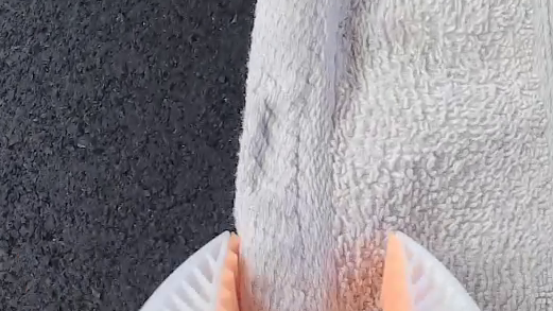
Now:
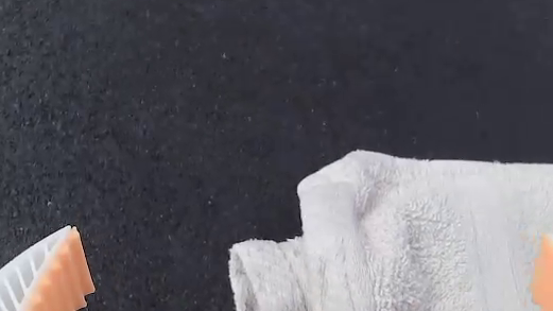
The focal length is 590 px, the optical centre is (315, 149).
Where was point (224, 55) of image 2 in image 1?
out of view
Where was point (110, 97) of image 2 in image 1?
out of view
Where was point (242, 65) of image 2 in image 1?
out of view
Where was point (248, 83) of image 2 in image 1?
out of view
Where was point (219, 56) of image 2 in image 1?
out of view
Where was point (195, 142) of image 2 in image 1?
out of view
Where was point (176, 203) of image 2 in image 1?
out of view
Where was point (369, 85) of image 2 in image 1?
out of view
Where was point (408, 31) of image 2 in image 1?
out of view
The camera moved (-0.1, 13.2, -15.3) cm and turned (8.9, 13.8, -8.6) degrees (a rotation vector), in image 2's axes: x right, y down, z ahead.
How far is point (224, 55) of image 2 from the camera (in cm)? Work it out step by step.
Same point in image 1: out of view, so can't triangulate
Estimated depth ≈ 23.0 cm
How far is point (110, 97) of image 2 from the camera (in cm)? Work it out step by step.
Same point in image 1: out of view, so can't triangulate
Estimated depth ≈ 21.4 cm
